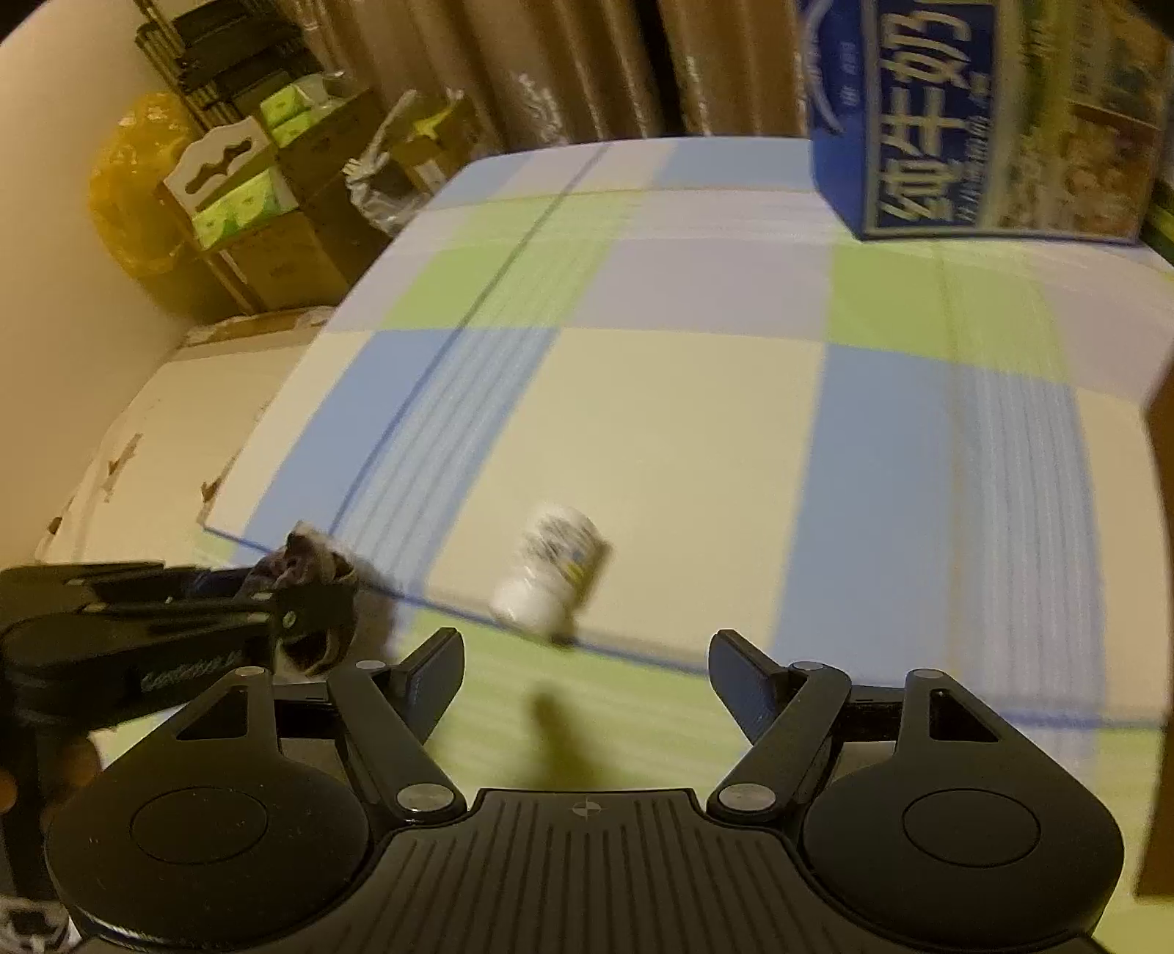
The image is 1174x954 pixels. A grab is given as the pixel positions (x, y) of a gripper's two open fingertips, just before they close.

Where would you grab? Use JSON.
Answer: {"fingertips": [[535, 671], [569, 504]]}

